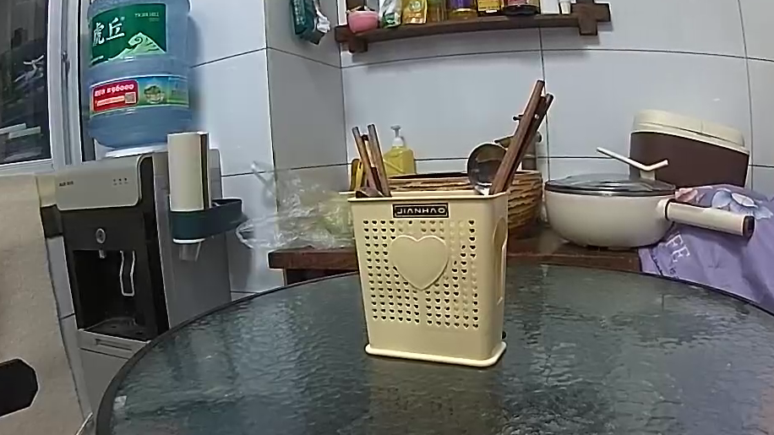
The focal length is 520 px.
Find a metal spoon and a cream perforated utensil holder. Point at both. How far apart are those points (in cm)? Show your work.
Metal spoon: pixel (483, 163), depth ≈ 47.4 cm
Cream perforated utensil holder: pixel (432, 251), depth ≈ 46.0 cm
Offset across the image ≈ 10.0 cm
Depth offset = 47.4 - 46.0 = 1.4 cm
Total distance = √(offset across the image² + depth offset²) = √(10.0² + 1.4²) = 10.1 cm
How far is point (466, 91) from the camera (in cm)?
136.2
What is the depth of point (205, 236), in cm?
108.6
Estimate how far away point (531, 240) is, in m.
1.077
